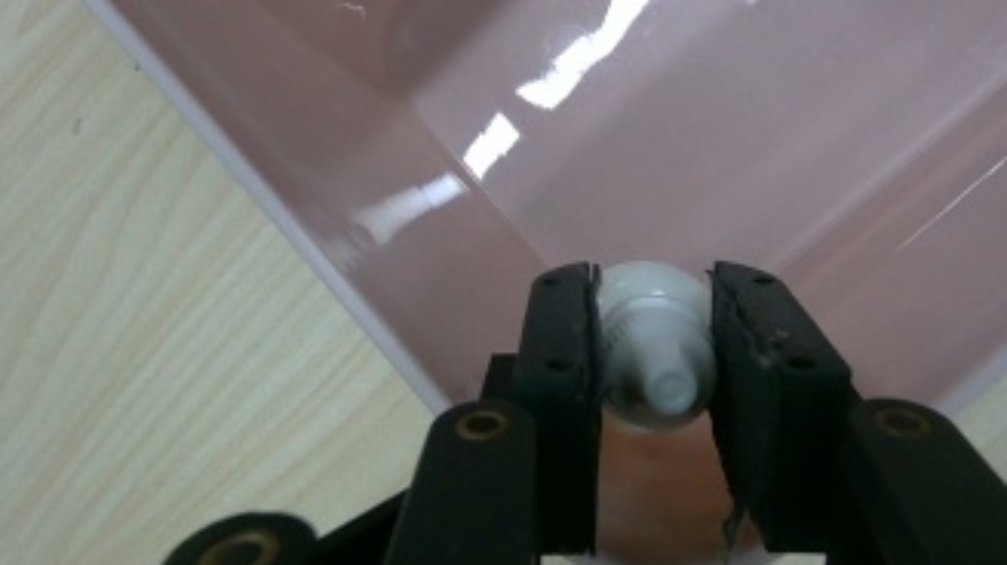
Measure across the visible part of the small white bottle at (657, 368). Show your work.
True size: about 2.5 cm
Edges: (652, 261), (660, 429)
Apparent size = sqrt((660 - 652)^2 + (429 - 261)^2) = 168 px
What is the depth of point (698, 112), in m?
0.210
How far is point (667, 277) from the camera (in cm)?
10.0
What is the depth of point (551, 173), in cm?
21.4
